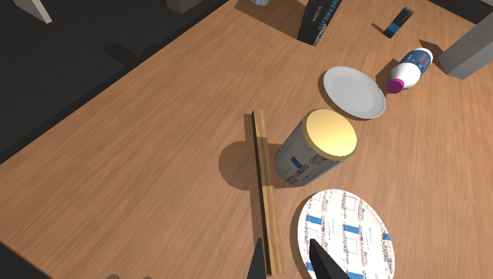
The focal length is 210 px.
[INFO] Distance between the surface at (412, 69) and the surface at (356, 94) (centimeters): 13.2
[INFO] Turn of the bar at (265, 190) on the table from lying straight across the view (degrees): 86
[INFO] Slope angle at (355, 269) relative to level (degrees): 0
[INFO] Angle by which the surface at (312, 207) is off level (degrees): 23
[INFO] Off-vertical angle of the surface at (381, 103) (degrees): 65
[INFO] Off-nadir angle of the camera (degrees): 31
